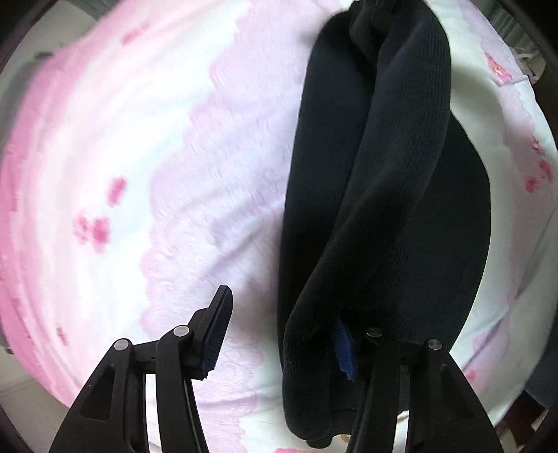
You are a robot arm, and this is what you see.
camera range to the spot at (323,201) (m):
0.200
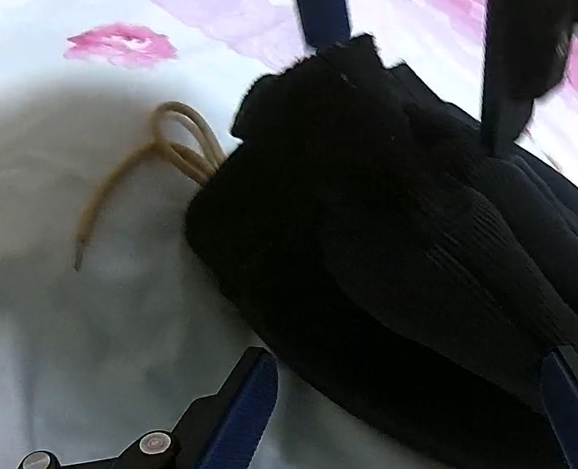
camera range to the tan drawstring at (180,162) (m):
0.201
